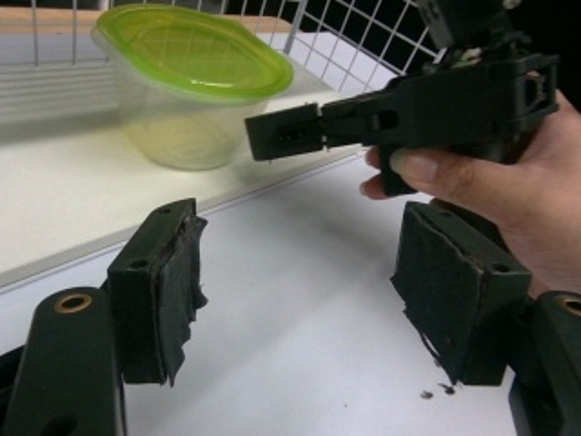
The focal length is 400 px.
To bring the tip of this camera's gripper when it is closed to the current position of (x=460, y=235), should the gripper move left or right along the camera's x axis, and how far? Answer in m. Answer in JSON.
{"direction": "right", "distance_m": 0.035}

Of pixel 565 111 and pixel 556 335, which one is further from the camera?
pixel 565 111

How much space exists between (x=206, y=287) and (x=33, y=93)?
16.7 cm

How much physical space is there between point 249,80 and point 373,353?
0.526ft

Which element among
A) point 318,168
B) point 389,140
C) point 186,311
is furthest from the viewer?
point 318,168

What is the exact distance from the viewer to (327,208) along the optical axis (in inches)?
11.20

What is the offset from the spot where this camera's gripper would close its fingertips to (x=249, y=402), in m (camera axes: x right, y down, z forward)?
(-0.019, 0.071, 0.052)

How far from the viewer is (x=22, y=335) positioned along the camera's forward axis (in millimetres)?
150

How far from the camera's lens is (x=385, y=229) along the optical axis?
291 mm

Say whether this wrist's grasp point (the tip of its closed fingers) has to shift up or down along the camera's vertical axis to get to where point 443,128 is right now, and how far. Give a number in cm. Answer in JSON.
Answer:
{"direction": "up", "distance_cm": 4.6}

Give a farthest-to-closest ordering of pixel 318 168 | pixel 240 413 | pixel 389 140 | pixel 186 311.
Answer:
1. pixel 318 168
2. pixel 389 140
3. pixel 240 413
4. pixel 186 311

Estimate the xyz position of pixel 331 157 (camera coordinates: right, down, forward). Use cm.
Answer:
(3.2, -4.8, 31.6)

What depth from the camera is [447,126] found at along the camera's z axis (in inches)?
6.69

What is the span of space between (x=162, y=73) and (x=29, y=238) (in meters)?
0.096

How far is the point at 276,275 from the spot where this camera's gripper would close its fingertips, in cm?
11.2

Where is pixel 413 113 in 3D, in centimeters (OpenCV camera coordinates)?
(5.2, -4.5, 17.3)

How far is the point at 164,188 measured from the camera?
0.219 metres

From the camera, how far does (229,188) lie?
240 mm

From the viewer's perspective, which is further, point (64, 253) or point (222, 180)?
point (222, 180)

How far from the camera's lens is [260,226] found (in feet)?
0.806

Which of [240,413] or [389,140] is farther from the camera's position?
[389,140]

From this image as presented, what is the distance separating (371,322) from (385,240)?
7.5cm

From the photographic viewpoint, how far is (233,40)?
0.810 ft

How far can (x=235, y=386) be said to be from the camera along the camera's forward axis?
0.554 ft

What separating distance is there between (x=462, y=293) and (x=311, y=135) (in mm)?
133

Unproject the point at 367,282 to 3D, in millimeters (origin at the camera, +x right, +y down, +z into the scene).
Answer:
(47, 39, 245)

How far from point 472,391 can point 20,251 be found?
0.232 m
